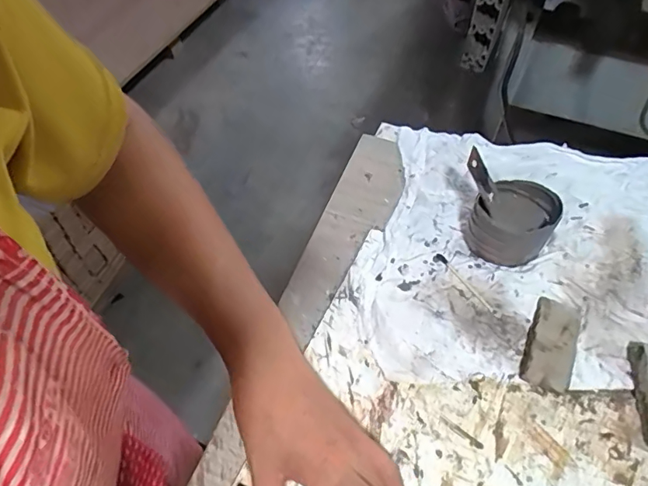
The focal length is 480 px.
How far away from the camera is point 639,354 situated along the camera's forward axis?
13.73 inches

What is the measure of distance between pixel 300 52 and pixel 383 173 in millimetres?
2167

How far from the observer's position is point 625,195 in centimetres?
42.5

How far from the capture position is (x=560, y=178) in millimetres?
429

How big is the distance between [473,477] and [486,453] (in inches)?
0.77

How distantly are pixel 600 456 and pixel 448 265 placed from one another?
0.561ft

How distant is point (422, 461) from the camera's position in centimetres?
32.7

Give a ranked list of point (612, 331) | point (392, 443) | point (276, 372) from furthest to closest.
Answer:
point (612, 331) → point (392, 443) → point (276, 372)

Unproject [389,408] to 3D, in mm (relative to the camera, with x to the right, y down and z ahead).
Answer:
(48, 121, 347)

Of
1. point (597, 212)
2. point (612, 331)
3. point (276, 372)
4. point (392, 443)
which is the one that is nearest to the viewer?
point (276, 372)

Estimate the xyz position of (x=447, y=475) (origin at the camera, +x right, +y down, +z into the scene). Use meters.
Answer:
(0.083, 0.157, 0.322)

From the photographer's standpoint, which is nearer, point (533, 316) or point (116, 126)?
point (116, 126)

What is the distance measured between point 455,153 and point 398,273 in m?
0.164

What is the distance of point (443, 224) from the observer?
440 millimetres

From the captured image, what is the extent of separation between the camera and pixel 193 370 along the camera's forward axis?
1.285 meters

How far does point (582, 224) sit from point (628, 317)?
0.083 metres

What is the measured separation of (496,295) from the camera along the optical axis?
38.3 centimetres

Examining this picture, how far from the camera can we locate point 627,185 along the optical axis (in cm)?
43.1

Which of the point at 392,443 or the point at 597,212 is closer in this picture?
the point at 392,443

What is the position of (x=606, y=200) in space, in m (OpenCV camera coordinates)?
(0.253, -0.038, 0.426)

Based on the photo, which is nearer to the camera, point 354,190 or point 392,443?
point 392,443

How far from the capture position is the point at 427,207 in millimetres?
449

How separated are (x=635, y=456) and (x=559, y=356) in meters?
0.079
